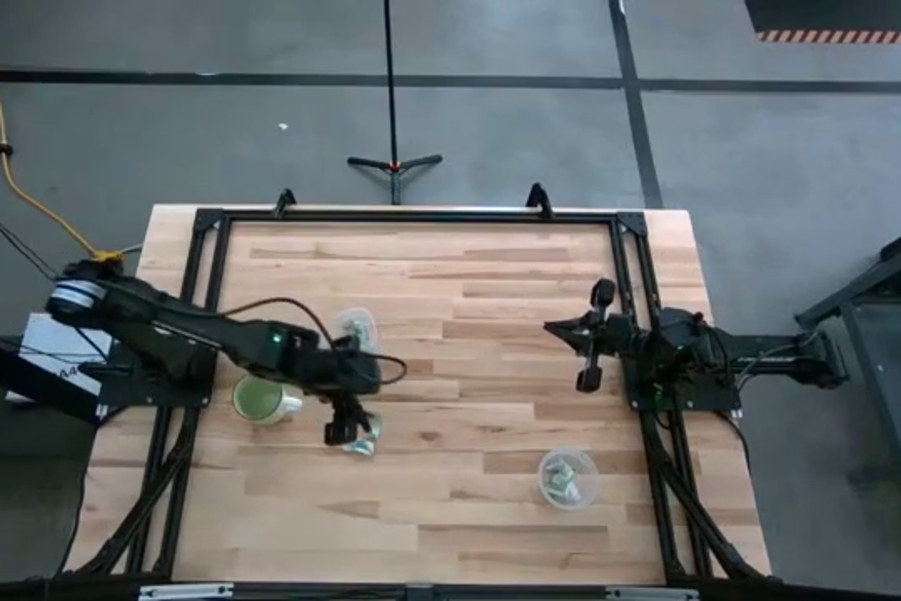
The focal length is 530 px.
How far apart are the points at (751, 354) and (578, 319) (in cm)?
27.6
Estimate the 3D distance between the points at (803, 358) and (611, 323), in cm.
32.7
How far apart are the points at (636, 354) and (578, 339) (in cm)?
9.5
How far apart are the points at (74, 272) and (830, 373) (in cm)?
114.7
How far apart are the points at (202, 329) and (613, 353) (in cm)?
59.6
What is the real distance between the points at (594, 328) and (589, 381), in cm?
9.9
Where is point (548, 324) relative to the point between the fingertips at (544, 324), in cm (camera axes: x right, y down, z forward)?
0.4, 0.0, -0.6
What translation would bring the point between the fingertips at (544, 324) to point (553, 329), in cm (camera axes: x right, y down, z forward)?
1.1, 0.8, -1.1
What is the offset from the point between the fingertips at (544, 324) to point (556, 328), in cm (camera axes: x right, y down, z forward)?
1.7, 0.5, -1.2
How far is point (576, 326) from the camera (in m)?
0.887
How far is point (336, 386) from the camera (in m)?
0.739
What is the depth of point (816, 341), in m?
0.852
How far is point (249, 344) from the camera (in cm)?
71.2
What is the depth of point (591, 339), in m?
0.884
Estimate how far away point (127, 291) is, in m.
0.659
